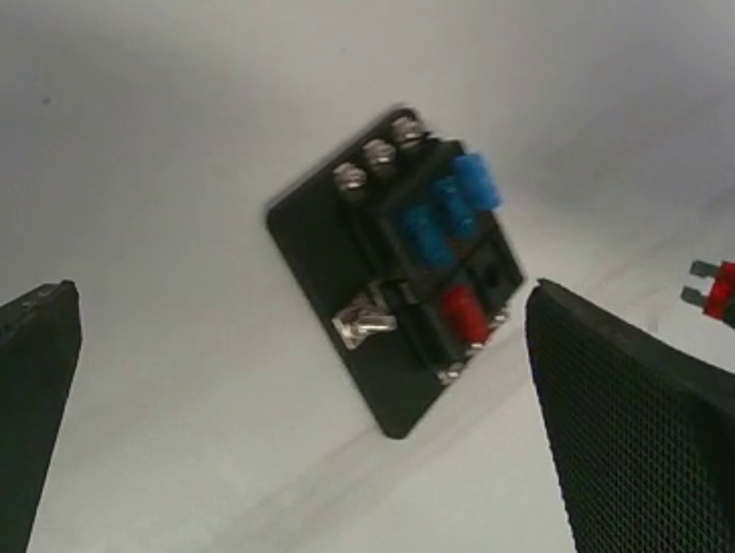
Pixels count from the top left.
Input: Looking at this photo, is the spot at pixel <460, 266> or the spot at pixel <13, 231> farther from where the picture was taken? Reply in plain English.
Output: That would be the spot at pixel <460, 266>.
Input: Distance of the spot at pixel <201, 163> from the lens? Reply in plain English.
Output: Approximately 8.4 inches.
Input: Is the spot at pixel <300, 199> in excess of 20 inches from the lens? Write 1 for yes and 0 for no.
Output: 0
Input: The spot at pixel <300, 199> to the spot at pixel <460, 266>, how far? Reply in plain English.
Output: ~2.2 inches
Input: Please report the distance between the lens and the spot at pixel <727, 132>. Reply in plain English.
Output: Somewhere near 16.6 inches.
